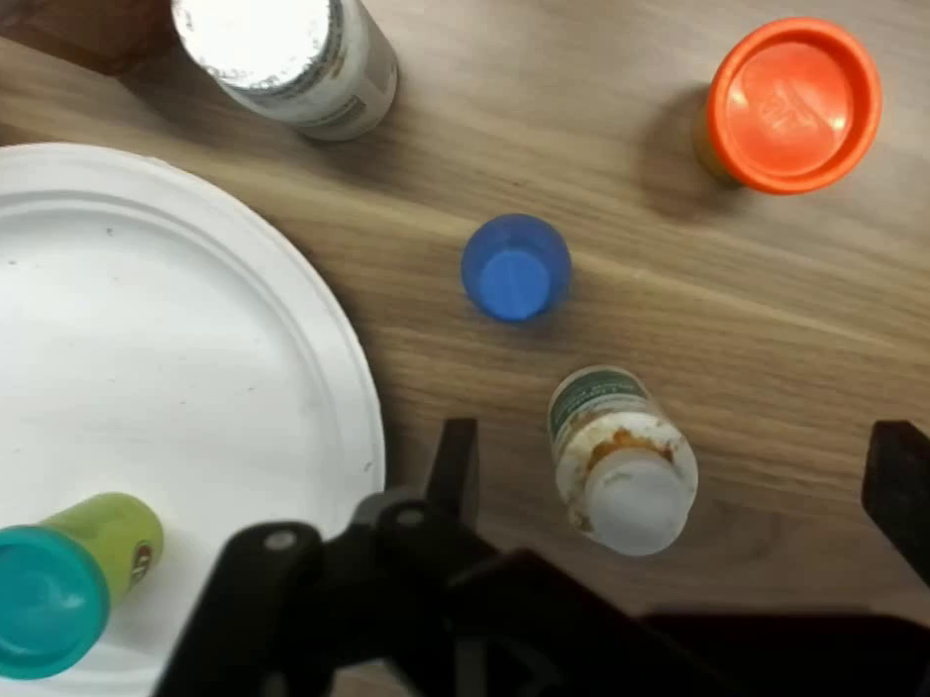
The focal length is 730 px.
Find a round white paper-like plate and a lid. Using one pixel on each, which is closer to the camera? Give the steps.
Round white paper-like plate: at (132, 353), depth ≈ 27.6 cm
Lid: at (796, 91), depth ≈ 21.8 cm
Comparison: 21.8 < 27.6
Closer to the camera: lid
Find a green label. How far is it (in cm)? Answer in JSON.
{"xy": [602, 383], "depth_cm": 24.7}
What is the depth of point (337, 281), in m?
0.28
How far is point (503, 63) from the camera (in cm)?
26.4
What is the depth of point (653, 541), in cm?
19.2
